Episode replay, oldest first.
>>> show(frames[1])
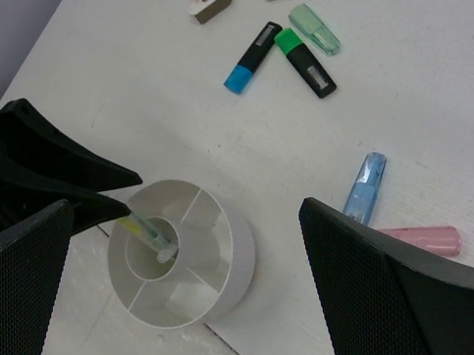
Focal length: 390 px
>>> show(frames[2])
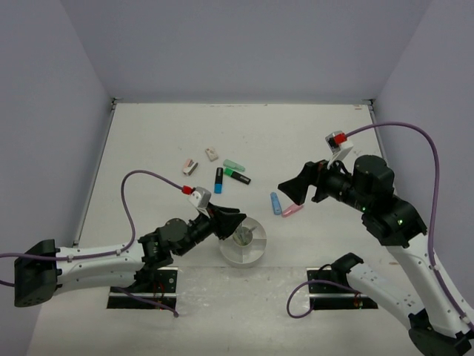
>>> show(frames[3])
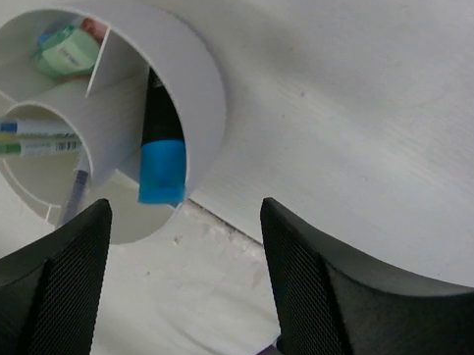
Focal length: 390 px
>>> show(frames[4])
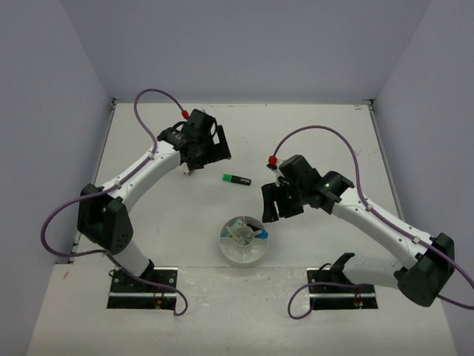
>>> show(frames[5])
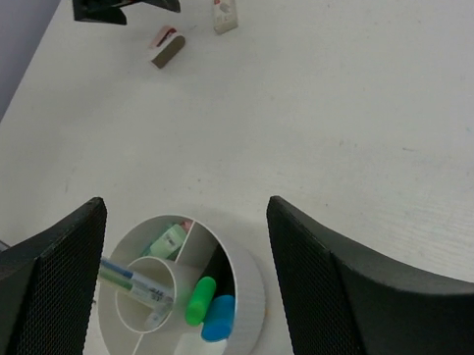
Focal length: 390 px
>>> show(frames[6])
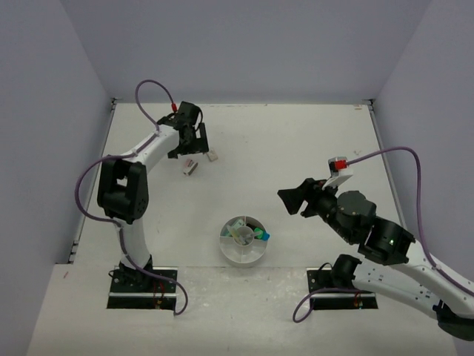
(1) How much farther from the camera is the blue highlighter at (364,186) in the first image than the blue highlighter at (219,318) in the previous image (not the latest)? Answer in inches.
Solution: 4 in
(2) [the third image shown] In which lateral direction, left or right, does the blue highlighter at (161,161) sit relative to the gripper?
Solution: left
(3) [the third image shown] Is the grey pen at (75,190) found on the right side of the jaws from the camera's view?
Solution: no
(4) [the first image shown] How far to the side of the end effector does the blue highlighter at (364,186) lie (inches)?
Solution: right 7 in
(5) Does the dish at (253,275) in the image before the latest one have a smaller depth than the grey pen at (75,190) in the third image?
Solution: no
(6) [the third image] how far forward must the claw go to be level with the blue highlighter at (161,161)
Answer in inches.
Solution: 2 in
